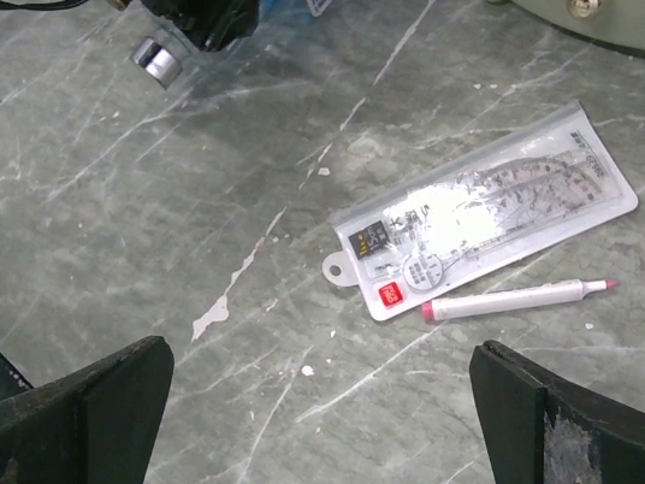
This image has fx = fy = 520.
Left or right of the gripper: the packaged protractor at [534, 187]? right
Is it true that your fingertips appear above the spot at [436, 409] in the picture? yes
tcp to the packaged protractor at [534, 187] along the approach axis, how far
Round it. 7in
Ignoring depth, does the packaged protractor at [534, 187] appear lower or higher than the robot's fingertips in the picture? higher
